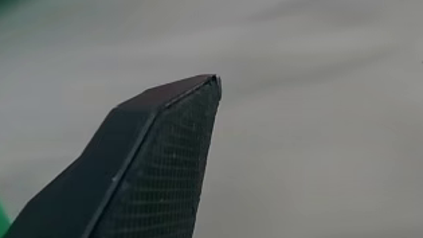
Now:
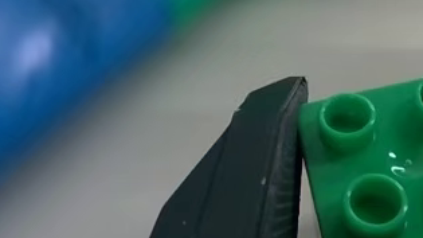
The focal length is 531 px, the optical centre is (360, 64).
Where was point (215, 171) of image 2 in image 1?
on the gripper
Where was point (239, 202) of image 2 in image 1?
on the gripper
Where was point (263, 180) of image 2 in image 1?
on the gripper
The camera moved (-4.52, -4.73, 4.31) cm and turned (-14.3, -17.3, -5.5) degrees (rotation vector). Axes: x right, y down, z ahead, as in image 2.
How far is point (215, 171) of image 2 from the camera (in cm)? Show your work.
Same point in image 1: it moves with the camera, so can't triangulate
Depth ≈ 7.1 cm
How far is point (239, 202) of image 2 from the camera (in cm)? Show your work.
Same point in image 1: it moves with the camera, so can't triangulate
Depth ≈ 6.6 cm
